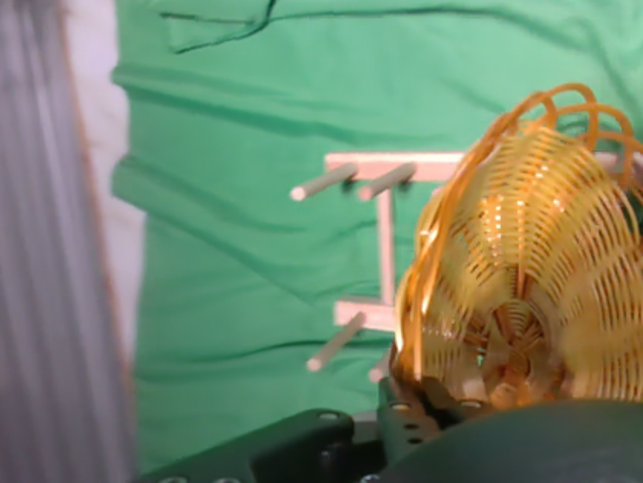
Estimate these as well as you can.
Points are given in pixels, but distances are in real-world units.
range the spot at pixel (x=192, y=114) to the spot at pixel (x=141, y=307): 187 mm
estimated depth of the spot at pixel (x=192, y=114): 546 mm
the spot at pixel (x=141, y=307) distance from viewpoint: 621 mm
